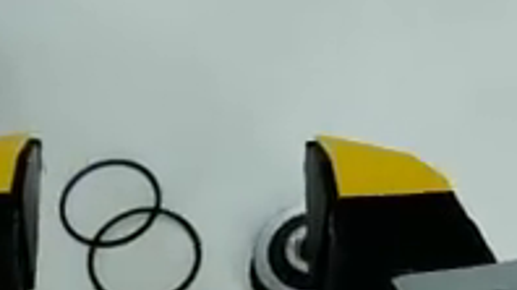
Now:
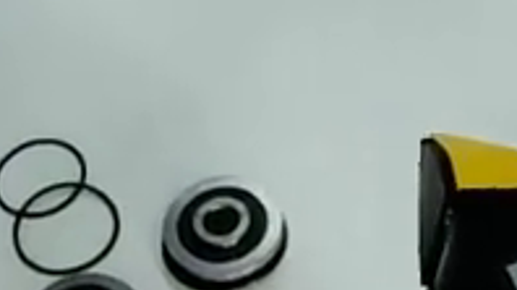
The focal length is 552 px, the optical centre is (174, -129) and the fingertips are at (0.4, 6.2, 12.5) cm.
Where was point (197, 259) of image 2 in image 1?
[289, 288]
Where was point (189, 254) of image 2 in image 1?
[281, 283]
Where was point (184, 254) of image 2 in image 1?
[276, 283]
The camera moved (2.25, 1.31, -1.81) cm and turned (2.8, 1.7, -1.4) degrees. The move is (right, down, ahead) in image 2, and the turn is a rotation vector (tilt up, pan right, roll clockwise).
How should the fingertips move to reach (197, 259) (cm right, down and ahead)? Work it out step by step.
Match in image 1: (289, 288)
Lens distortion: too large to triangulate
Estimated depth: about 14.9 cm
Right of the camera: about 0.7 cm
Down from the camera: about 12.8 cm
Offset = (right, down, depth) - fingertips = (0.7, 12.8, 14.9) - (0.4, 6.2, 12.5) = (0.3, 6.6, 2.4) cm
Between the fingers? no
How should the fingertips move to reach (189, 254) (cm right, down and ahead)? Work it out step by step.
Match in image 1: (281, 283)
Lens distortion: too large to triangulate
Estimated depth: about 15.2 cm
Right of the camera: about 0.5 cm
Down from the camera: about 12.8 cm
Offset = (right, down, depth) - fingertips = (0.5, 12.8, 15.2) - (0.4, 6.2, 12.5) = (0.1, 6.6, 2.7) cm
Between the fingers? no
